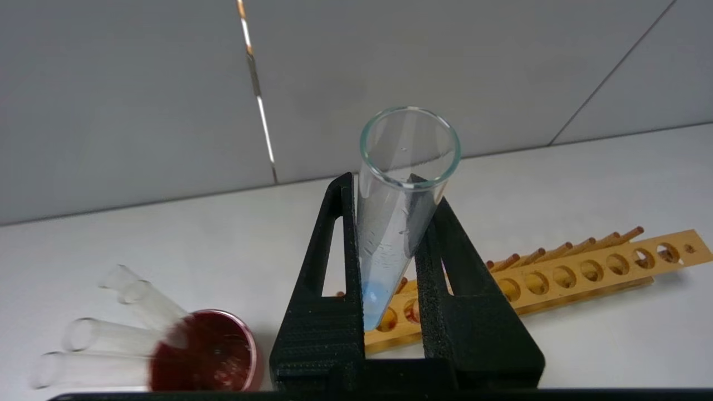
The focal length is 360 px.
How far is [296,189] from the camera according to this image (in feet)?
1.527

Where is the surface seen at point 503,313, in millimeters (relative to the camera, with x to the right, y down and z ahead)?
(32, 25, 76)

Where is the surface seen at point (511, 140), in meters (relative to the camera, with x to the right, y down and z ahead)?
(0.218, -0.079, 0.495)

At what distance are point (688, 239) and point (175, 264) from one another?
1.809ft

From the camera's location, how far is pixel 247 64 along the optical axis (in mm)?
304

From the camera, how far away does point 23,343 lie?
14.14 inches

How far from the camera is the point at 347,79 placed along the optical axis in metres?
0.340

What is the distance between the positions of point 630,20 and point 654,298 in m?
0.313

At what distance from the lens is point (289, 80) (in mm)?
328

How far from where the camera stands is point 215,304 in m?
0.387

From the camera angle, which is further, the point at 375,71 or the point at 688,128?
the point at 688,128

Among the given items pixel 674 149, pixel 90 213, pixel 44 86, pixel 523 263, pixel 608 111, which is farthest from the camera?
pixel 674 149

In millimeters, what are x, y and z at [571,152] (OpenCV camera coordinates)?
(323, -66, 526)

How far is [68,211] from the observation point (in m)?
0.424

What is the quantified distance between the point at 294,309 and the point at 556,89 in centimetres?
45.2

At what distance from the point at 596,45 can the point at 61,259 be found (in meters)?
0.631

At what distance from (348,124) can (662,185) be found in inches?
18.28

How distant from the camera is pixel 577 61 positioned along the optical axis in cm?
38.6

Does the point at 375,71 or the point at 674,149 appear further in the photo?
the point at 674,149

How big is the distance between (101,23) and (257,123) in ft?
0.483

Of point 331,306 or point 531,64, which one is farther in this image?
point 531,64

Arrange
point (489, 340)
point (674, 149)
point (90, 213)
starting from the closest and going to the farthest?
point (489, 340)
point (90, 213)
point (674, 149)

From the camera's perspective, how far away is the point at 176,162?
1.276 ft
